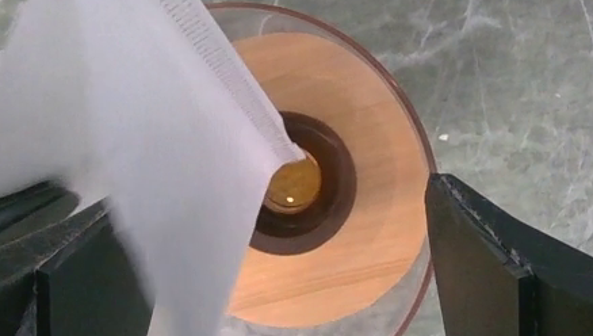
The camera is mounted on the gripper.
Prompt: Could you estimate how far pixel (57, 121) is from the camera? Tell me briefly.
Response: Estimated at 5 inches.

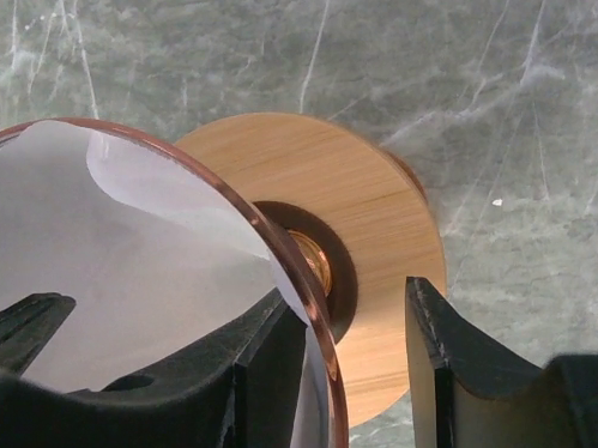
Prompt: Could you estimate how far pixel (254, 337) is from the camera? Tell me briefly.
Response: Estimated at 4 inches.

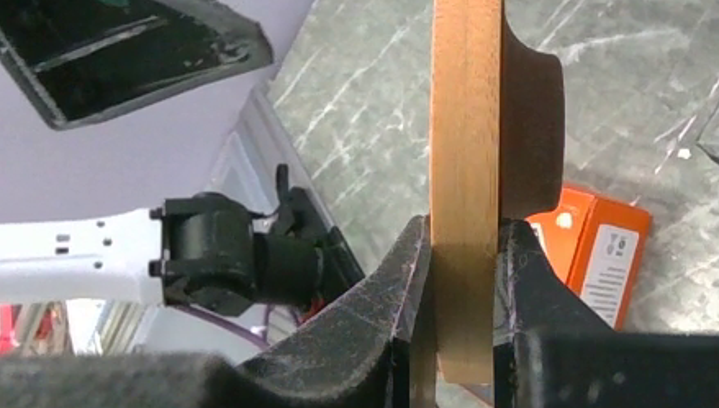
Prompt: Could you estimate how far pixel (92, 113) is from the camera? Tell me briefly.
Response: Estimated at 10 inches.

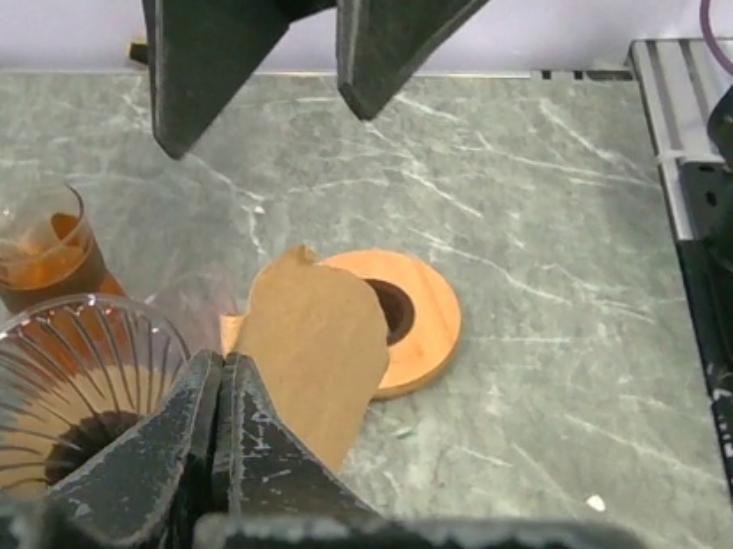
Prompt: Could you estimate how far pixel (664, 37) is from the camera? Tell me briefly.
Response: Estimated at 31 inches.

